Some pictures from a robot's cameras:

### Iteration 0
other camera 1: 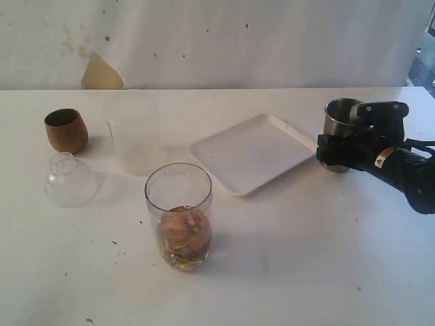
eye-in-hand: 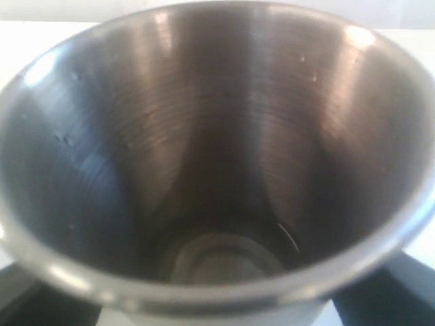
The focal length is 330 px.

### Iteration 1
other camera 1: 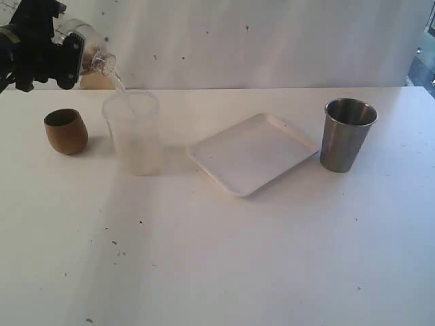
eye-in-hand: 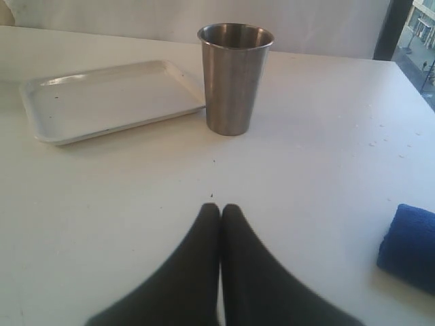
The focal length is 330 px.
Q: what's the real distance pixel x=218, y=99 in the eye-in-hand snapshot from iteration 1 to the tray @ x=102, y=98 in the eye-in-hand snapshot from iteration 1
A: Roughly 20.7 centimetres.
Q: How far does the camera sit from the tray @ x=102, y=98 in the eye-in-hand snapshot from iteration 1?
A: Around 52.1 centimetres.

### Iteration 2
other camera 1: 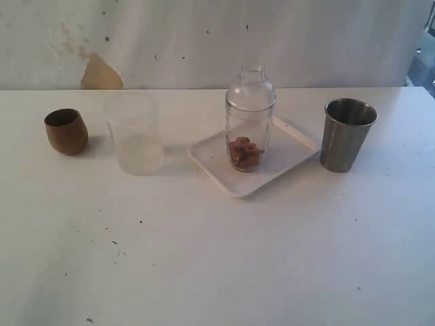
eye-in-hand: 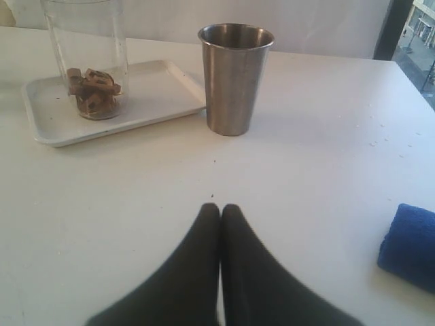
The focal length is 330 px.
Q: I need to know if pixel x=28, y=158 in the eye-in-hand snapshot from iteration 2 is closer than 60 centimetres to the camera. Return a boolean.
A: true
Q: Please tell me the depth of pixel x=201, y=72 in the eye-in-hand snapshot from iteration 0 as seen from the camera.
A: It's roughly 12.0 centimetres from the lens.
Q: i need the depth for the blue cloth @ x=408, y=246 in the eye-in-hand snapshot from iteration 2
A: 27.0 centimetres or so.
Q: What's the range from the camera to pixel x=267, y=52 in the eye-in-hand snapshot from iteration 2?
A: Pixel x=267, y=52 in the eye-in-hand snapshot from iteration 2 sits about 38.2 centimetres away.
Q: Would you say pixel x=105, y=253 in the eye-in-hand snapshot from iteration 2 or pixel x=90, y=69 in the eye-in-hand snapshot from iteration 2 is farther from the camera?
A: My answer is pixel x=90, y=69 in the eye-in-hand snapshot from iteration 2.
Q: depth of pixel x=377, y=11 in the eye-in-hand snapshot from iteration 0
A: Around 36.9 centimetres.
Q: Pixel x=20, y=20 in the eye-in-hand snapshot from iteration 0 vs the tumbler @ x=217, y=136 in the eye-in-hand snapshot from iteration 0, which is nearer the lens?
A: Closer: the tumbler @ x=217, y=136 in the eye-in-hand snapshot from iteration 0
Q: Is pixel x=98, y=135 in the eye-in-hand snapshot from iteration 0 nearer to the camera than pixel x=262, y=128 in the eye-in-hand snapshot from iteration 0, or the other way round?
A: Pixel x=98, y=135 in the eye-in-hand snapshot from iteration 0 is the nearer one.
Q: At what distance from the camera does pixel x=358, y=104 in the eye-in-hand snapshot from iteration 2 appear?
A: Approximately 54.3 centimetres.
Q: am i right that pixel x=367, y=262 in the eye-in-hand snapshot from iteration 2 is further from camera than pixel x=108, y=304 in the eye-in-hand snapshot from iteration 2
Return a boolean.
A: true
